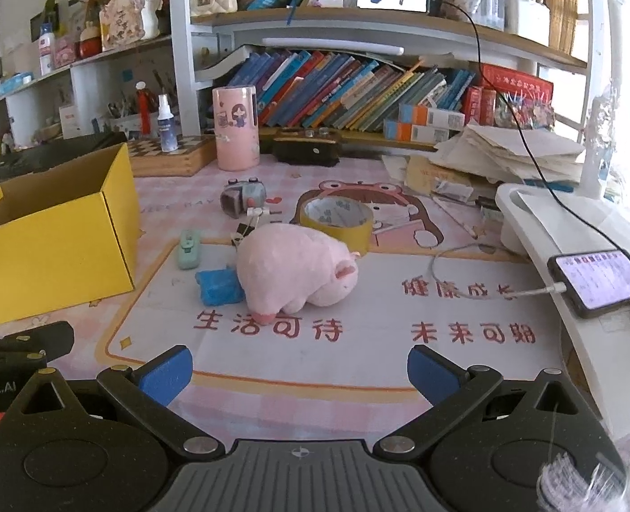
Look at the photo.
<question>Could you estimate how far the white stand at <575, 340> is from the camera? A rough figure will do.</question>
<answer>around 22cm</answer>
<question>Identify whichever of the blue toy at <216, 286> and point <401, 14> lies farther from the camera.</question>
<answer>point <401, 14></answer>
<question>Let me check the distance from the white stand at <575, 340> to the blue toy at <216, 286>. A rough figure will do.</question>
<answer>around 33cm</answer>
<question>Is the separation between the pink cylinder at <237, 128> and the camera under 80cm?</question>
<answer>yes</answer>
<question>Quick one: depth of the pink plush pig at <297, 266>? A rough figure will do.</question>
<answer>around 27cm</answer>
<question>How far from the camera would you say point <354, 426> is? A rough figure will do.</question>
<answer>around 21cm</answer>
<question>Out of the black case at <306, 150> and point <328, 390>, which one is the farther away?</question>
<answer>the black case at <306, 150></answer>
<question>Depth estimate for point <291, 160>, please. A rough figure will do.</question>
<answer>around 63cm</answer>
